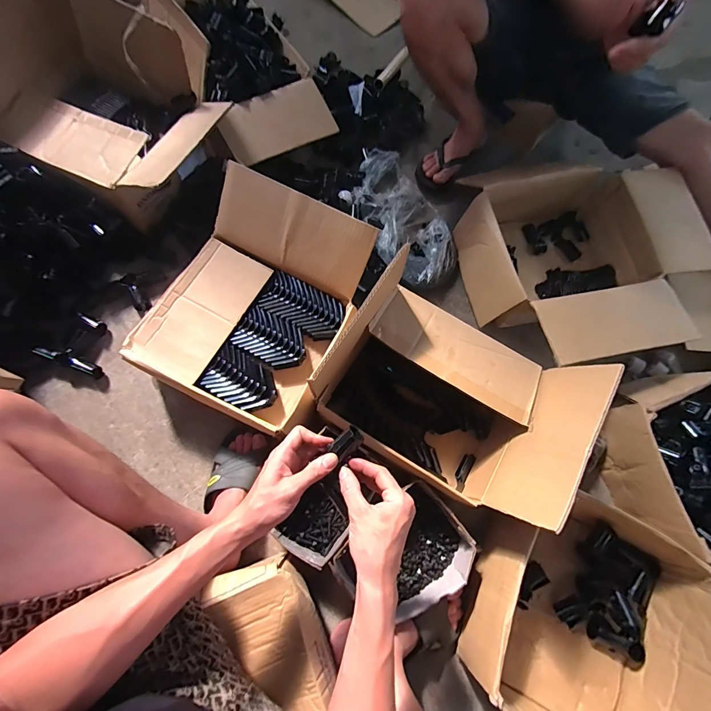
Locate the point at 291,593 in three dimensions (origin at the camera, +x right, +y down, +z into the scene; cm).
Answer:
(-9.3, 34.8, 51.6)

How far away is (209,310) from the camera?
64.7 centimetres

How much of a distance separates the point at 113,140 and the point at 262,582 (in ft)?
2.873

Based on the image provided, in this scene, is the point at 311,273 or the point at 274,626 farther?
the point at 311,273

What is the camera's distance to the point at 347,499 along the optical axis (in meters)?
0.405

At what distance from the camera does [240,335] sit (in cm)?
65.1

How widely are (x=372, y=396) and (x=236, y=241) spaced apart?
0.405 m

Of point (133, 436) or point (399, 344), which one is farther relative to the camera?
point (133, 436)

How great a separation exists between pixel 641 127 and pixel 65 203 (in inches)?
48.96

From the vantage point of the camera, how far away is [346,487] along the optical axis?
415 mm

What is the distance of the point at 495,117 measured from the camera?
903 mm

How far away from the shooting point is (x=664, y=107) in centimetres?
76.7

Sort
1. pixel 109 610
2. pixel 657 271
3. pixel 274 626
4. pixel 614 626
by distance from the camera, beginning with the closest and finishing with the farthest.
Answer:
pixel 109 610, pixel 274 626, pixel 614 626, pixel 657 271

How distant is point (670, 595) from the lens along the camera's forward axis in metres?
0.602

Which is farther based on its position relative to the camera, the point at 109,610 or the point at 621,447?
the point at 621,447

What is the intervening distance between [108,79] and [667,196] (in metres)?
1.273

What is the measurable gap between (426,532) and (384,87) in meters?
1.052

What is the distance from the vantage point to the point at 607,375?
514mm

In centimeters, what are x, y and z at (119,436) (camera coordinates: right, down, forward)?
(-46.2, 15.9, 69.0)

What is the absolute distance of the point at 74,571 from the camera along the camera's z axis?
13.59 inches

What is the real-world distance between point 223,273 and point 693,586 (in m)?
0.969

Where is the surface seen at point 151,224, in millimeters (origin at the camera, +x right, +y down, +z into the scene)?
(-466, -299, 805)

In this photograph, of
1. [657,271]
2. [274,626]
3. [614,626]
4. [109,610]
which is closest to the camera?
[109,610]
